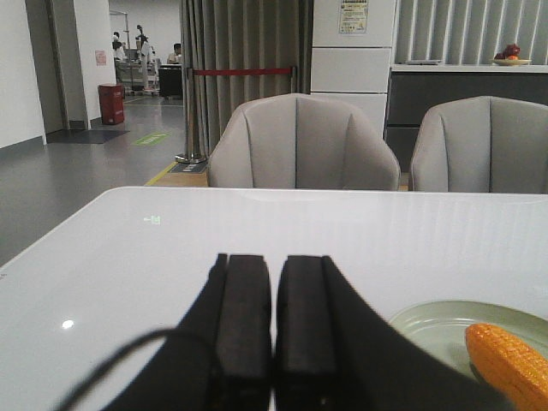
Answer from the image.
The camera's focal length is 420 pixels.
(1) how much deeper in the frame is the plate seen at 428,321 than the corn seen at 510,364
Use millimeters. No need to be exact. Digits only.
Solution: 95
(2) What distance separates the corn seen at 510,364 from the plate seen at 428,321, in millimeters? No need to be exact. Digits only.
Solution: 100
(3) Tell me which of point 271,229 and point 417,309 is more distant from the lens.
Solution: point 271,229
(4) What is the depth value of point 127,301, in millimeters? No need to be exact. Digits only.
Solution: 490
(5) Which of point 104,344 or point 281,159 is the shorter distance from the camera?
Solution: point 104,344
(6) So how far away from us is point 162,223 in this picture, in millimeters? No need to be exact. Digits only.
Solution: 721
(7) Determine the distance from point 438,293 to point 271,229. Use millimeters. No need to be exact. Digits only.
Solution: 283
